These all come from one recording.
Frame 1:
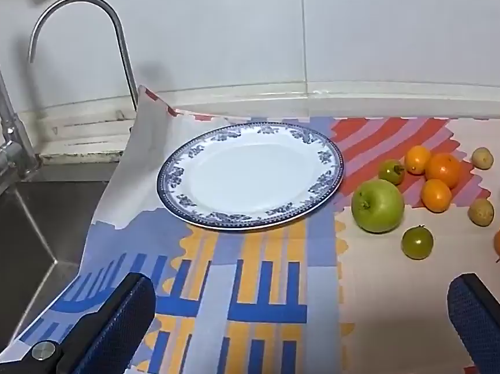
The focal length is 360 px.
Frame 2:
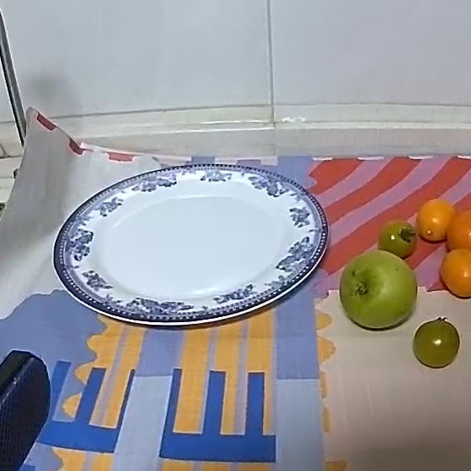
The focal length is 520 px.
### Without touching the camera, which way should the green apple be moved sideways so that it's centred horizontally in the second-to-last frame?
left

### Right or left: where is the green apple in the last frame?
right

